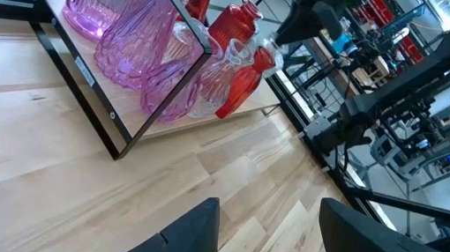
Pushing the red vase at <247, 79> away from the pink vase at <133, 43>: right or left, camera view?
Answer:
right
If the pink vase at <133, 43> were shoved straight away from the red vase at <247, 79>, which way would it slide in the camera's view, left or right?
Answer:
left
